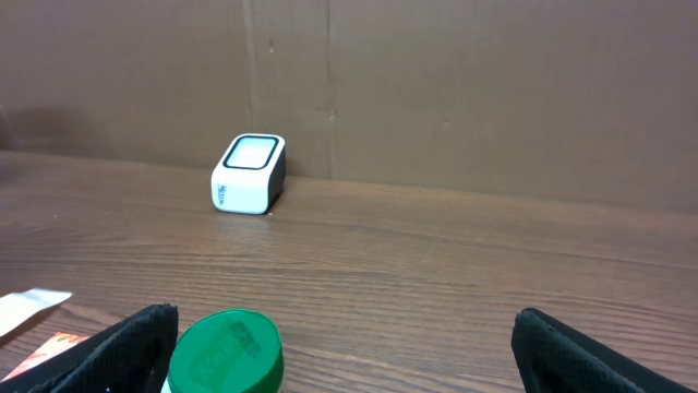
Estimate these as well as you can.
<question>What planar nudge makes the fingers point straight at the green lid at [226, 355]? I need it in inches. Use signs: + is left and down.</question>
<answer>3, 4</answer>
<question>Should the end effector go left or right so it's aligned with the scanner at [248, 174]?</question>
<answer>left</answer>
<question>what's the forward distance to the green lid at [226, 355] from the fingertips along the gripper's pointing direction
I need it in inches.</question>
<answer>3</answer>
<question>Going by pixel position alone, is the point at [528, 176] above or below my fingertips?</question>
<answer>Above</answer>
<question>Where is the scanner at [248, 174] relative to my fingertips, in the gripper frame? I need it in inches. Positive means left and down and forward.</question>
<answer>6, 4, 16</answer>
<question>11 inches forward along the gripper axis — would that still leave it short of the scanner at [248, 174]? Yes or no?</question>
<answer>Yes</answer>
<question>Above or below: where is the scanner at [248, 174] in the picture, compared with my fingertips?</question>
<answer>Above</answer>
